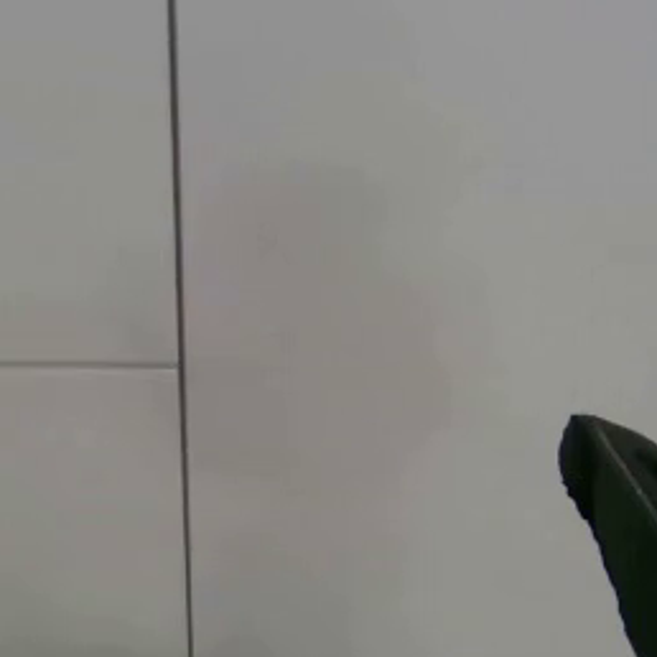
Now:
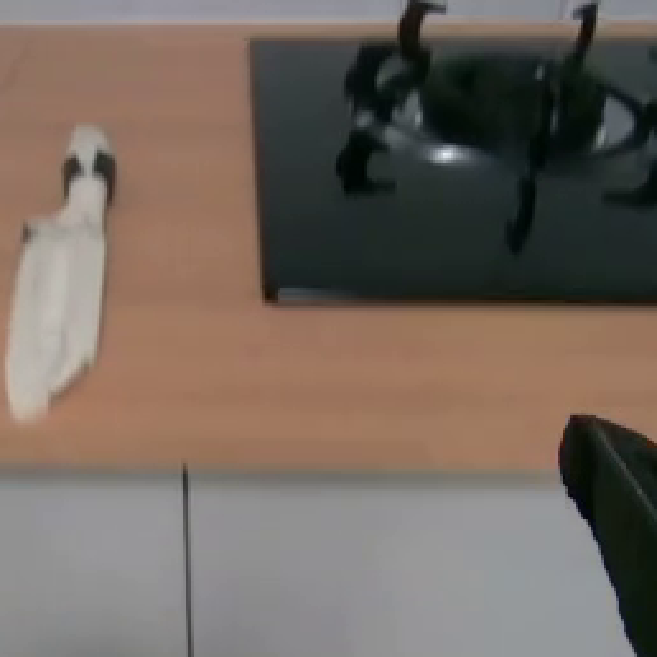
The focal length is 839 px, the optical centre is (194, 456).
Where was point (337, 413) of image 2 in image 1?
out of view
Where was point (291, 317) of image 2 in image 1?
out of view
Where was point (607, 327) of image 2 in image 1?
out of view
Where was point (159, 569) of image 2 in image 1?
[109, 73]
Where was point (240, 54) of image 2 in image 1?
out of view
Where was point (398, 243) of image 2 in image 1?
out of view
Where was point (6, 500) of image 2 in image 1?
out of view
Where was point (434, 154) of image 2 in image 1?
out of view
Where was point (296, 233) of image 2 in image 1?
out of view
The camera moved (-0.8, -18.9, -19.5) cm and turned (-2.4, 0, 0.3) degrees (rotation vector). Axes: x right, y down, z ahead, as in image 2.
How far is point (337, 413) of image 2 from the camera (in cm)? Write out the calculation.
In image 1: out of view, so can't triangulate
Depth by eye ≈ 35.1 cm
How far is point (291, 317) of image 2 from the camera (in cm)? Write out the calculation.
In image 1: out of view, so can't triangulate
Depth by eye ≈ 39.0 cm
